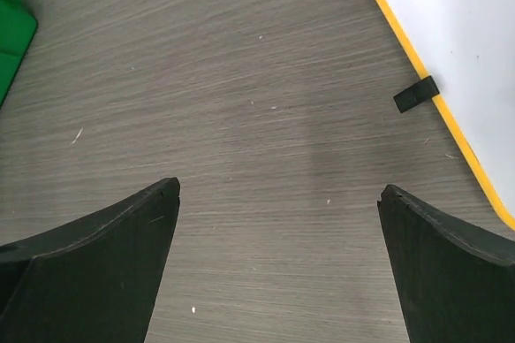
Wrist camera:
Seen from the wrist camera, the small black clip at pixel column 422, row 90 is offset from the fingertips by 9 cm right.
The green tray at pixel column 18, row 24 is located 45 cm from the end effector's fingertips.
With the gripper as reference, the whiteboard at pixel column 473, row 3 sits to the right.
